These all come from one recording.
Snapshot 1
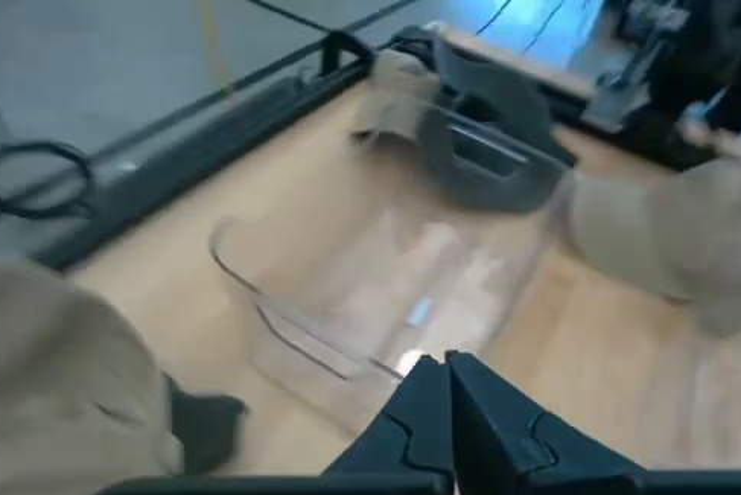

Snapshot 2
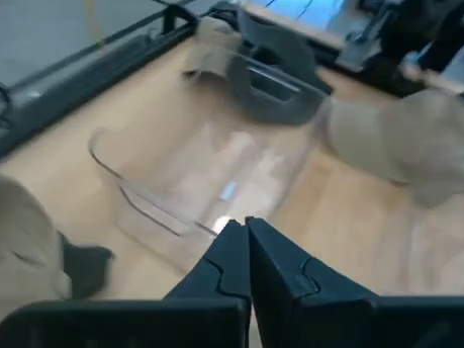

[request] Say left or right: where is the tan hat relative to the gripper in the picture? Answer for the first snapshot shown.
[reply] right
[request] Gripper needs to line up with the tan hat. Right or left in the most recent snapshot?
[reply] right
